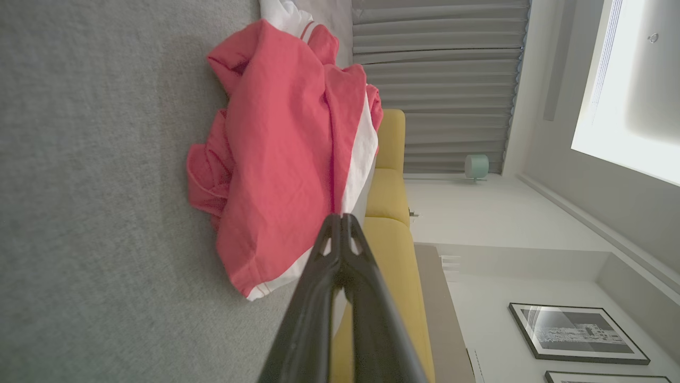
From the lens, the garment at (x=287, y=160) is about 6.4 inches away.
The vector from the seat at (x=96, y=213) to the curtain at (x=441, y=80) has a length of 149.9 inches.
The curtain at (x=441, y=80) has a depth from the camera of 129.1 inches.
